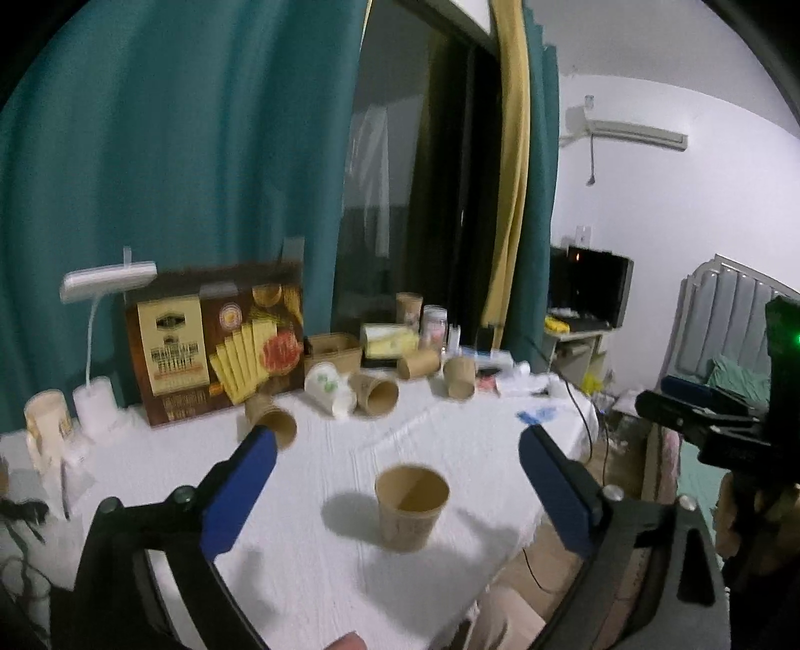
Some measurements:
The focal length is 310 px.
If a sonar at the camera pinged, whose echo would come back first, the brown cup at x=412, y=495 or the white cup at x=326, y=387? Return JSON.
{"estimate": "the brown cup"}
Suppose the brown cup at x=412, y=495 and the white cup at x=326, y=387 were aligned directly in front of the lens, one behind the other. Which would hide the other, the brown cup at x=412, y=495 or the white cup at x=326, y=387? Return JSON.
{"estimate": "the brown cup"}
